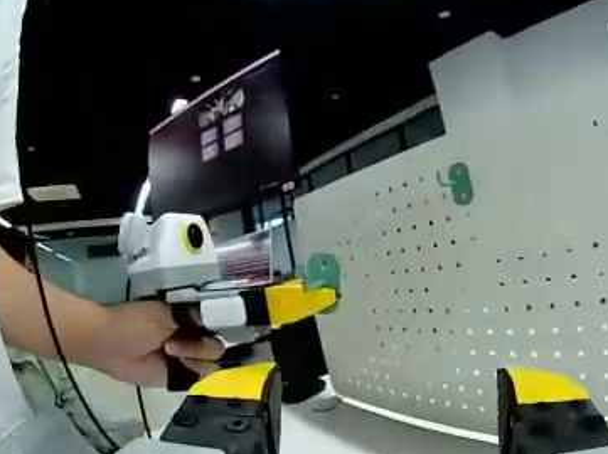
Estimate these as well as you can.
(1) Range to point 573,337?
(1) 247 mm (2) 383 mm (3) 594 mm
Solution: 1
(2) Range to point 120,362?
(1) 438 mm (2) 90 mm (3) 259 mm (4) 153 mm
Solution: 3
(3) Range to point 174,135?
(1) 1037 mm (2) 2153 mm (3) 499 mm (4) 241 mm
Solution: 1
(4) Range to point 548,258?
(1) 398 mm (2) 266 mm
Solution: 2
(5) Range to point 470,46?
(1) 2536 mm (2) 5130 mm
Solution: 1
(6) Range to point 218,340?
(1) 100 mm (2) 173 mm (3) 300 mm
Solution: 3
